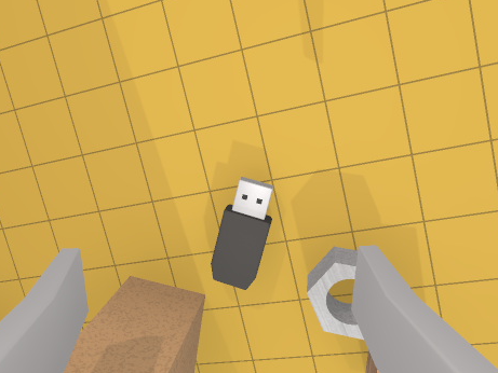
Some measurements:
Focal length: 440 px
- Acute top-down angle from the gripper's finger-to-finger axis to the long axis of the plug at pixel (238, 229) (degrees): 76°
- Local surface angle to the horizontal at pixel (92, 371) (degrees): 90°
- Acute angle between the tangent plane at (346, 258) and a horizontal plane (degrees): 90°
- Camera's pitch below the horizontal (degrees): 72°
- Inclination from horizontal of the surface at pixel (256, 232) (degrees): 0°
